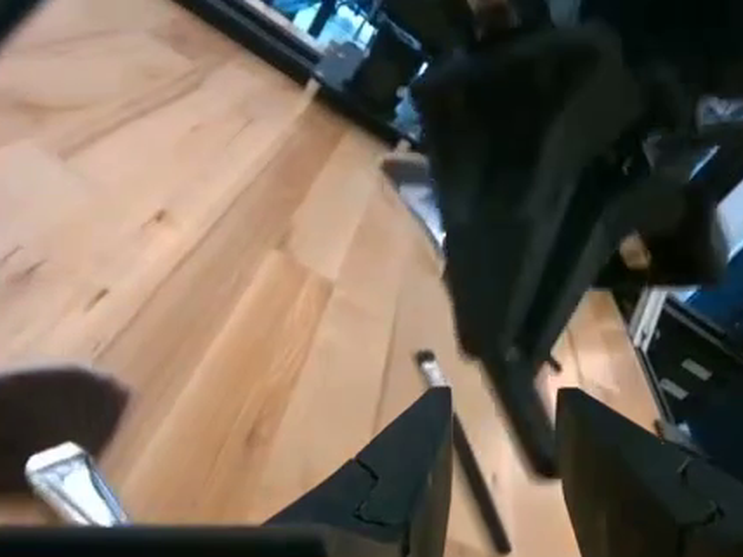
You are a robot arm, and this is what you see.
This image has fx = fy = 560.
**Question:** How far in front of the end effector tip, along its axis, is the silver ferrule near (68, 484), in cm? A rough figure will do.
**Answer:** 5

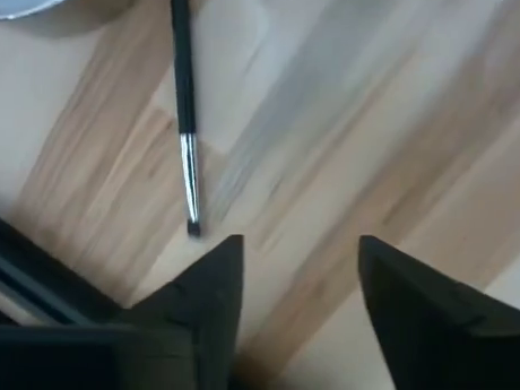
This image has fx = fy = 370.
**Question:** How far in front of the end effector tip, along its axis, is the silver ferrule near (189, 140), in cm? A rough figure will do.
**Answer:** 7

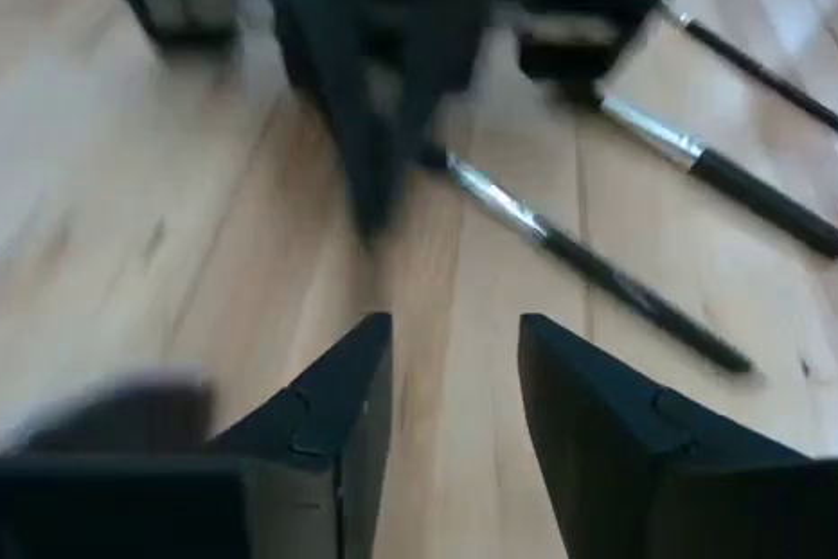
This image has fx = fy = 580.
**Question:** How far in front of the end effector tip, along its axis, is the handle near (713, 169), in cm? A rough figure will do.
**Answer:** 14

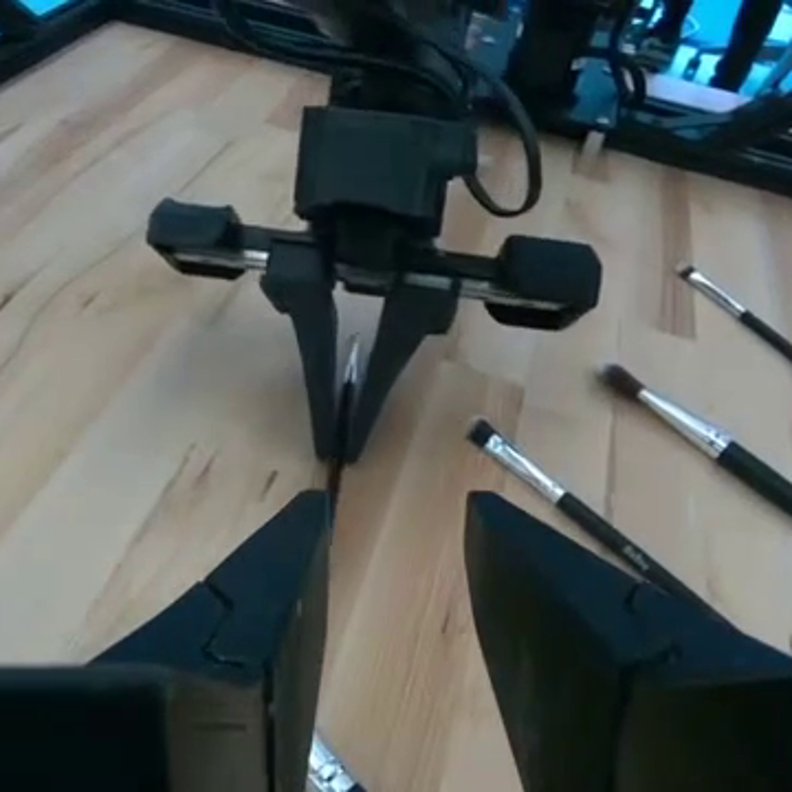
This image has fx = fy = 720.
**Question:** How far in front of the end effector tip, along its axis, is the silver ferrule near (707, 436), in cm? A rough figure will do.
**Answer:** 21

